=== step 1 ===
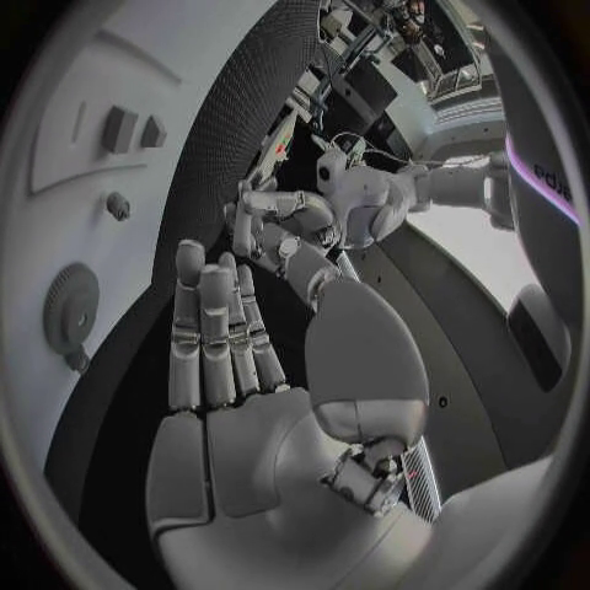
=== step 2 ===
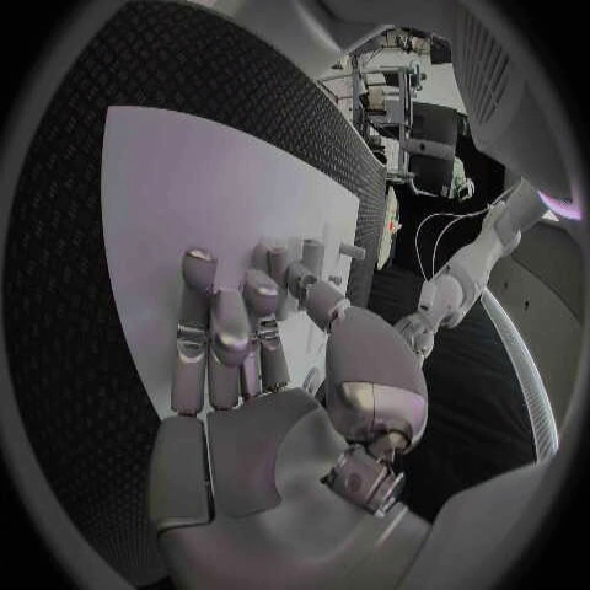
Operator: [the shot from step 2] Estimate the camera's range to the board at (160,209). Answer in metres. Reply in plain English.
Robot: It's roughly 0.071 meters from the lens.
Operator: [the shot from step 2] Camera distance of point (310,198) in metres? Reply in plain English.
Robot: Its depth is about 0.177 meters.
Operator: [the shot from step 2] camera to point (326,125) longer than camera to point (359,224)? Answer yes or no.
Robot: No.
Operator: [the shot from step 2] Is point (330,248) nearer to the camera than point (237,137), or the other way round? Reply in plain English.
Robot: The nearer one is point (237,137).
